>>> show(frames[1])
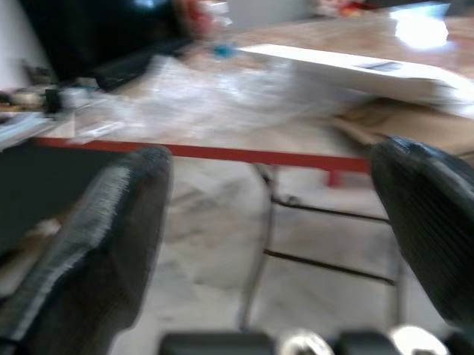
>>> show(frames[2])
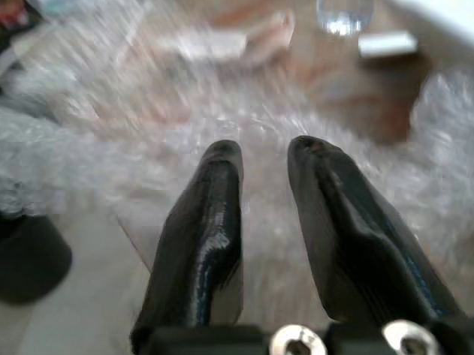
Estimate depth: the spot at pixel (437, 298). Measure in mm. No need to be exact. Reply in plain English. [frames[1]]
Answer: I'd estimate 71 millimeters.
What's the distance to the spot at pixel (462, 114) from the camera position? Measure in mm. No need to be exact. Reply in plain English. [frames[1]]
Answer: Maybe 270 millimeters.
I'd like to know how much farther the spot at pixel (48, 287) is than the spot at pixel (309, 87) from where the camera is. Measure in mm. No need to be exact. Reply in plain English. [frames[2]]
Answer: About 682 millimeters further away.
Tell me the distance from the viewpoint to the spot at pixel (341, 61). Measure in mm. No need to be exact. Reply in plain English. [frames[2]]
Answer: Close to 200 millimeters.
